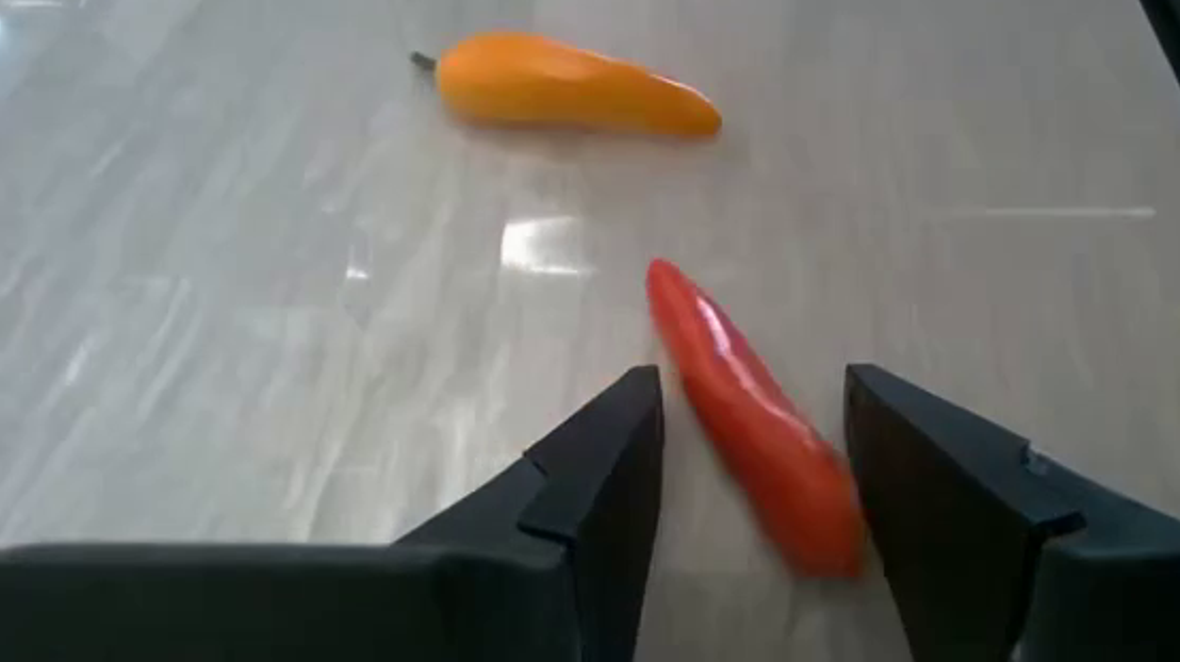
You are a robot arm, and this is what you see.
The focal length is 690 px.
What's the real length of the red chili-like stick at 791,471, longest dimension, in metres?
I'd put the red chili-like stick at 791,471 at 0.056 m.
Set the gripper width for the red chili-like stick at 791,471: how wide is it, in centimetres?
Best guess: 1.2 cm.
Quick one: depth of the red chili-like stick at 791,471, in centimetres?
Estimated at 9.5 cm.
